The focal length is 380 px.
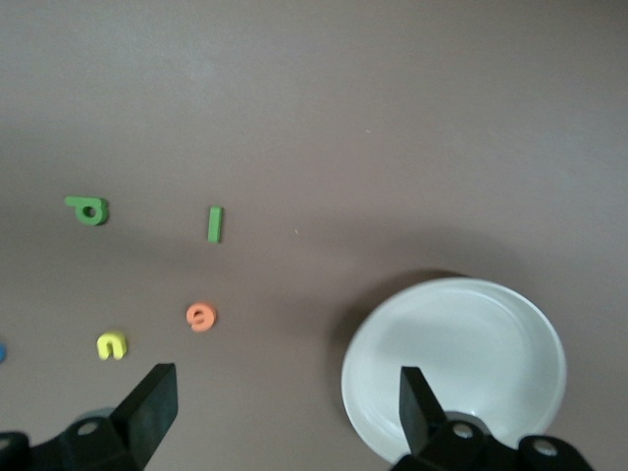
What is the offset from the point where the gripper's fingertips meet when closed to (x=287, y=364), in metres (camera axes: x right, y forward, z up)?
(-0.018, 0.202, -0.063)

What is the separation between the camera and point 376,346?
350 mm

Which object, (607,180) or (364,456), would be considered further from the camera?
(364,456)

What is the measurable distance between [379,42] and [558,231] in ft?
0.730

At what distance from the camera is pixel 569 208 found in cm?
32.5

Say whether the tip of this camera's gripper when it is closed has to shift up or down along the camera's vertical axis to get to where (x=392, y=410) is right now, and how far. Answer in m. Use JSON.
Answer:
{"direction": "down", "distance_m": 0.109}

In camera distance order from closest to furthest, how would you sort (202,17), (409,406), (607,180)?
(409,406) → (202,17) → (607,180)

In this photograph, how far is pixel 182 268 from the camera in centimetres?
34.6

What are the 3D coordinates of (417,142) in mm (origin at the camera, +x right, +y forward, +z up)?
(84, 316, 79)

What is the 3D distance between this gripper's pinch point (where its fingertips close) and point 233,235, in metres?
0.195

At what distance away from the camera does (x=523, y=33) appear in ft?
0.969

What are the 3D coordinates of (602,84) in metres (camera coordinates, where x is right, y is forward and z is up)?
(0.230, 0.303, 0.122)

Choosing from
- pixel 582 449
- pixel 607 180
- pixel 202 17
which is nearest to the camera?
pixel 202 17

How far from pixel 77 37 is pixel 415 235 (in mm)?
324

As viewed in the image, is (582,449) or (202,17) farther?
(582,449)

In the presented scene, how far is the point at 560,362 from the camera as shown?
33.0 cm

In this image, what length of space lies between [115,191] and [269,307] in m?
0.171

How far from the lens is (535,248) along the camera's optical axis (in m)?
0.334

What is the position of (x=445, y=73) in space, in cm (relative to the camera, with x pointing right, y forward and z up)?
(10.4, 30.3, 13.2)

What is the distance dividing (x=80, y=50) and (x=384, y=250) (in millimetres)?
302

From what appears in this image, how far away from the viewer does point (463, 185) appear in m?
0.323

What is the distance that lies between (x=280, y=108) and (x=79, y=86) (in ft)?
0.548

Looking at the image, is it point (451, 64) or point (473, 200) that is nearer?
point (451, 64)

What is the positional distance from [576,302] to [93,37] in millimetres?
474

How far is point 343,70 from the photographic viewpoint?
304 mm

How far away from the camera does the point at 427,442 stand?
110mm

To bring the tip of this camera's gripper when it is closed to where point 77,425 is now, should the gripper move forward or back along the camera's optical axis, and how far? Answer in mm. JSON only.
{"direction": "back", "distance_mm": 58}
